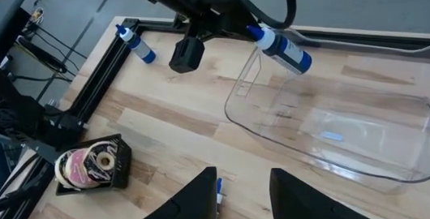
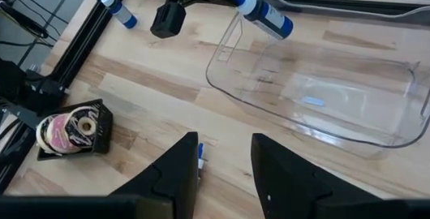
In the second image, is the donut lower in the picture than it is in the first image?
no
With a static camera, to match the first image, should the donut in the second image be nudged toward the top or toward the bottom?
toward the bottom
